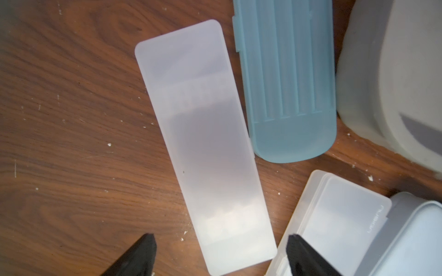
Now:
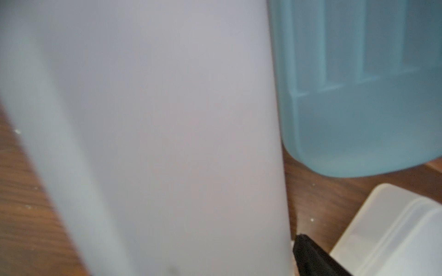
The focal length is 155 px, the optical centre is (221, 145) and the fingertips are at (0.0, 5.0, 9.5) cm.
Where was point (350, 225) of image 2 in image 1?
[301, 196]
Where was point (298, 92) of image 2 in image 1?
[254, 121]
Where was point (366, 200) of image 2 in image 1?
[308, 180]
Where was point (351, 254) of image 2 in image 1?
[301, 212]
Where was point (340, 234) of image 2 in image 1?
[296, 202]
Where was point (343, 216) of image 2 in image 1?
[296, 190]
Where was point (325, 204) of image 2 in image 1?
[285, 183]
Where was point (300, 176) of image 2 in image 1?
[269, 166]
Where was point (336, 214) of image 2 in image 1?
[292, 190]
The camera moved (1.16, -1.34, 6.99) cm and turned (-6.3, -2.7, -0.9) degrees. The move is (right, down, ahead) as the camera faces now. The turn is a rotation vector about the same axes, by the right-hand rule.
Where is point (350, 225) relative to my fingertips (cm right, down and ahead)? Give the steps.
Match in image 1: (301, 196)
Lens distortion: small
Without the rotation = (301, 196) rotated by (6.3, 2.7, 0.9) degrees = (307, 180)
Disparity in y = 180 − 225 = -45 px
Pixels from centre = 180 − 145 = 35 px
Depth = (focal length × move down − pixels from centre × move ahead) / disparity = (155 × (-1.34) − 35 × 6.99) / (-45) = (-207.7 − 244.65) / (-45) = -452.35 / (-45) = 10.1 cm
Right of the camera ≈ 8.4 cm
Down from the camera ≈ 4.9 cm
From the fingertips = (right, down, depth) − fingertips = (8.4, 4.9, 10.1) − (0.0, 5.0, 9.5) = (8.4, -0.1, 0.6) cm
Between the fingers? no
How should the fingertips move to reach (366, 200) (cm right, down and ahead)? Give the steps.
Match in image 1: (308, 180)
Lens distortion: small
Without the rotation = (308, 180) rotated by (6.3, 2.7, 0.9) degrees = (316, 165)
Disparity in x = 316 − 366 = -50 px
Pixels from centre = 316 − 221 = 95 px
Depth = (focal length × move right − pixels from centre × move ahead) / disparity = (155 × 1.16 − 95 × 6.99) / (-50) = (179.8 − 664.05) / (-50) = -484.25 / (-50) = 9.7 cm
Right of the camera ≈ 9.1 cm
Down from the camera ≈ 3.2 cm
From the fingertips = (right, down, depth) − fingertips = (9.1, 3.2, 9.7) − (0.0, 5.0, 9.5) = (9.1, -1.8, 0.2) cm
Between the fingers? no
